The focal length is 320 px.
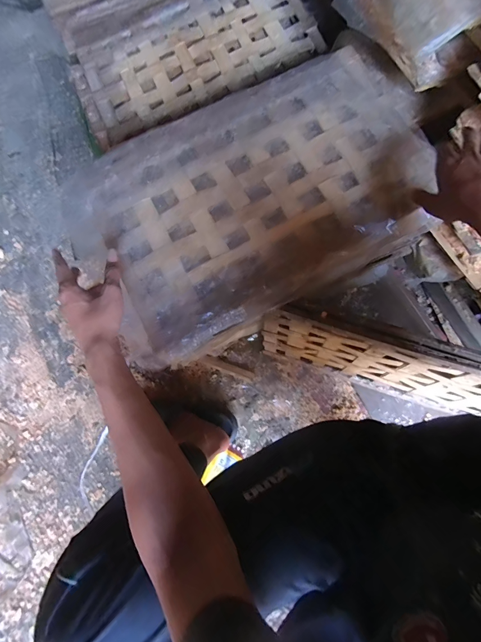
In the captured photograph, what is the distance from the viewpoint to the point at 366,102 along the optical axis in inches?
21.31

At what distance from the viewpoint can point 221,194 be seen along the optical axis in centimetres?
52.0

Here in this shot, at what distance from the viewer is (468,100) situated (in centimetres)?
52.7

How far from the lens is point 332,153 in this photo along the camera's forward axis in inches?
20.97

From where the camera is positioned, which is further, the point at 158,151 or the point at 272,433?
the point at 272,433

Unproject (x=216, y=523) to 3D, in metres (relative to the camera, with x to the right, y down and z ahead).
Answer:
(-0.024, 0.199, 0.311)

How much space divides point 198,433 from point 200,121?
59.2cm

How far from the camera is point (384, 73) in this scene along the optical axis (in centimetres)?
58.9

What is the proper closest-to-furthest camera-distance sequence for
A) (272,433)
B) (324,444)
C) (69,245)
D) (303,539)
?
(303,539) < (324,444) < (272,433) < (69,245)

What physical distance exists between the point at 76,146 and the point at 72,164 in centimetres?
6.0

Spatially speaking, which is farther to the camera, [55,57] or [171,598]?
[55,57]

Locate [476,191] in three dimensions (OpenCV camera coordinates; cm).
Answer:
(27.8, -15.2, 37.1)

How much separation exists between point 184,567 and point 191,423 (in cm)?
44.7

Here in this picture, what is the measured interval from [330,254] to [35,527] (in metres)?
0.898

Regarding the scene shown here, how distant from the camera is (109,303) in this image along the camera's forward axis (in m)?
0.402

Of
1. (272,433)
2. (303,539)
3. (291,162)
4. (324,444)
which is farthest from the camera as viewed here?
(272,433)

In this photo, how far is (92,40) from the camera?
2.427 feet

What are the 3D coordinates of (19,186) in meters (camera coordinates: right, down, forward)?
(-0.658, -0.401, 0.939)

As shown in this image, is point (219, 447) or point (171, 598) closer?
point (171, 598)

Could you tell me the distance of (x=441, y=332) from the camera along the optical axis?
0.806m

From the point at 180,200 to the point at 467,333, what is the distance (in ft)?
2.426

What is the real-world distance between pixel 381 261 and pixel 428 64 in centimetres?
32.9

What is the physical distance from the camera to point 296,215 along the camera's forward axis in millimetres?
504
